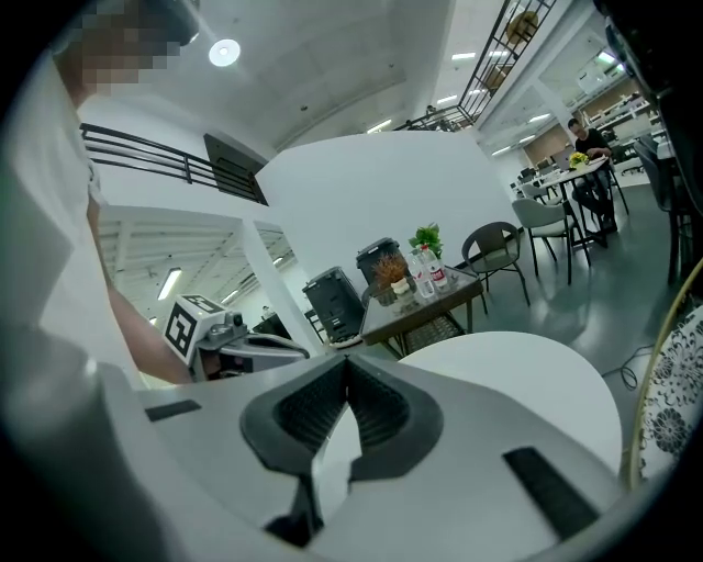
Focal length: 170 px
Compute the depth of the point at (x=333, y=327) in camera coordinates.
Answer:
2.32 metres
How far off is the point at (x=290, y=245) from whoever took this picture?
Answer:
3.04 metres
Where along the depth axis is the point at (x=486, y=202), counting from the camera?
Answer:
2.13 metres
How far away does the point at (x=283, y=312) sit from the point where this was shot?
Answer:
2.29 metres
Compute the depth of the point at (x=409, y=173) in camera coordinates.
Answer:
2.32 metres
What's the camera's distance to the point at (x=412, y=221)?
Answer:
2.37 metres
